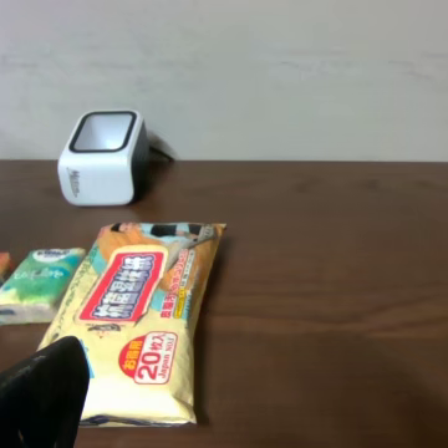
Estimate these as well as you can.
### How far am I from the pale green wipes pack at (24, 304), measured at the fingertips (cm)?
29.9 centimetres

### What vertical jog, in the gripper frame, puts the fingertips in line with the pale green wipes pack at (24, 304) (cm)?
down by 11.7 centimetres

